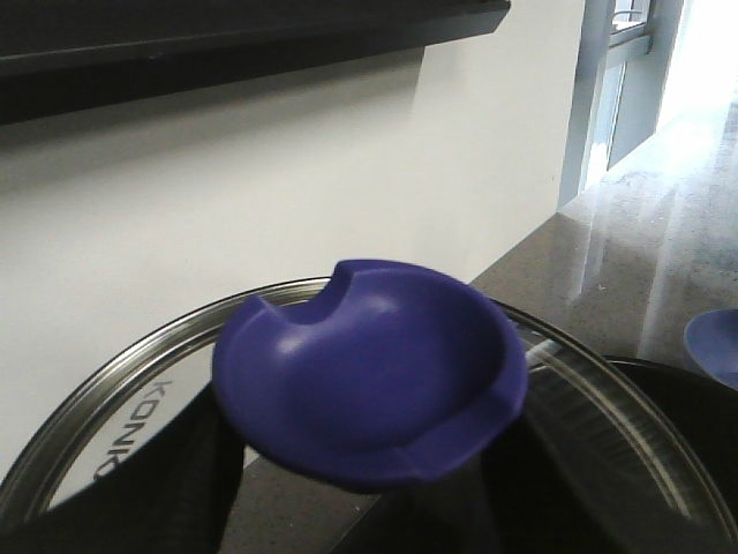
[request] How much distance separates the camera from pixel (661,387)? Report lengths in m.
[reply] 0.392 m.
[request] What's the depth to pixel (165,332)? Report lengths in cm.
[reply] 17.6 cm.
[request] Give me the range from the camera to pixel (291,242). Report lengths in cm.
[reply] 41.4 cm.
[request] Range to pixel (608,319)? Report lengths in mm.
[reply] 616 mm.
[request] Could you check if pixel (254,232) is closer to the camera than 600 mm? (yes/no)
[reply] Yes.
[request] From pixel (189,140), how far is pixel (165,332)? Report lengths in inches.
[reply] 7.0 in.
